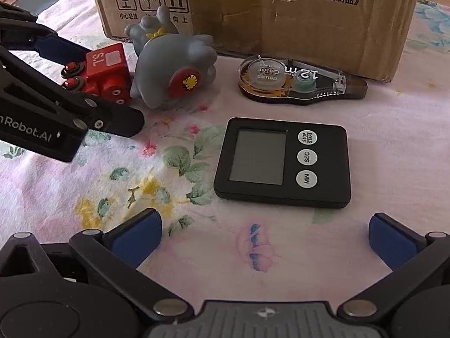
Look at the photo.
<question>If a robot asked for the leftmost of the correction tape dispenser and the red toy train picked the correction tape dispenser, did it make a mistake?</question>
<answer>yes</answer>
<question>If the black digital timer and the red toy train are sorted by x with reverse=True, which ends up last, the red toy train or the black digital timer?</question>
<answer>the red toy train</answer>
